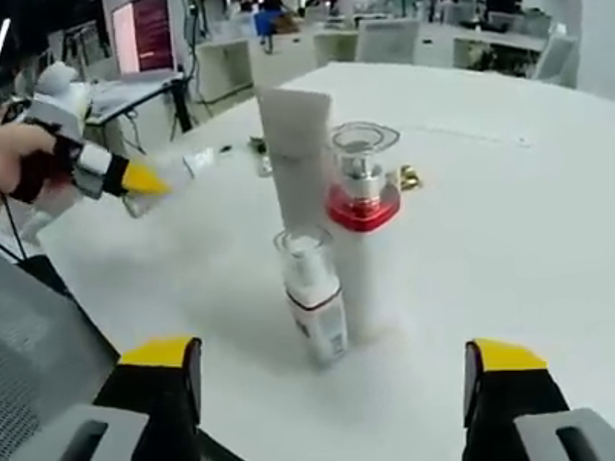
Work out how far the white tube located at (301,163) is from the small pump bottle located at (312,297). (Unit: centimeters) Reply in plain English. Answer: Around 8 cm, point to point.
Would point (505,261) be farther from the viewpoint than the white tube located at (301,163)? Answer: yes
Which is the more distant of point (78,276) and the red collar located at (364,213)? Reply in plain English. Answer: Point (78,276) is further.
